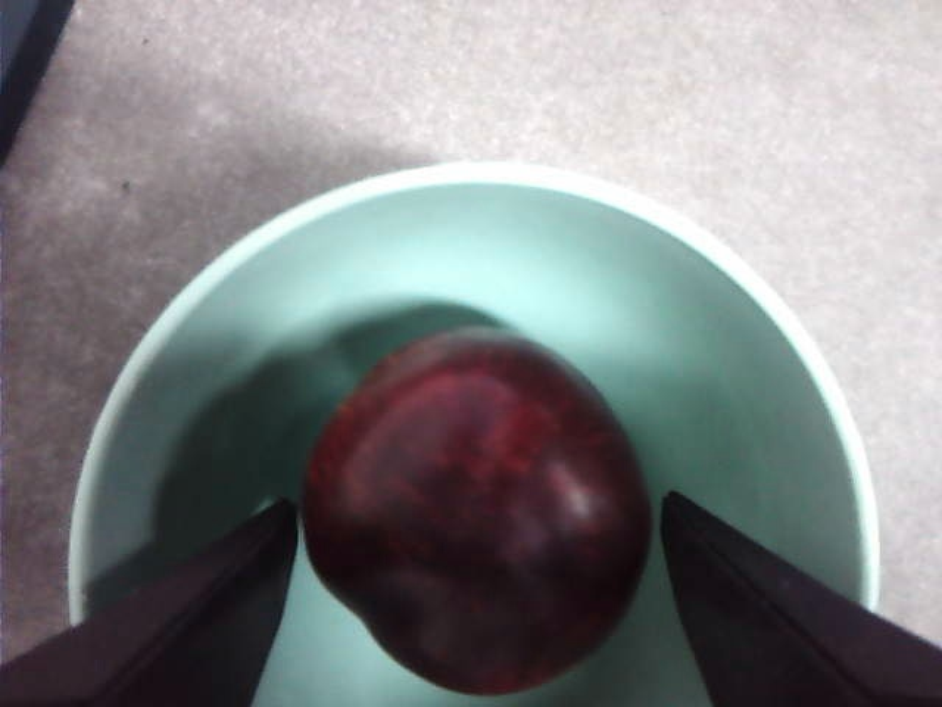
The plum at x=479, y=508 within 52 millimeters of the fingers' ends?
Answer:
yes
